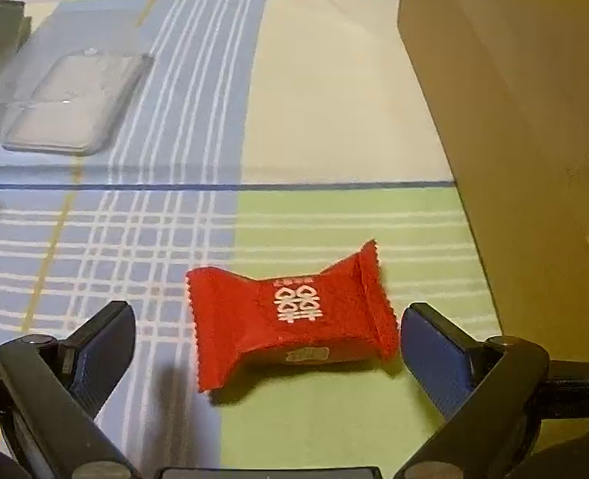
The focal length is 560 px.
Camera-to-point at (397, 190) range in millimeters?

approximately 241 mm

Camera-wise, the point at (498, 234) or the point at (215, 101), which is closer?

the point at (498, 234)

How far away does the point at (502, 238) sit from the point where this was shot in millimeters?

approximately 191 mm

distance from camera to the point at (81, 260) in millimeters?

approximately 214 mm

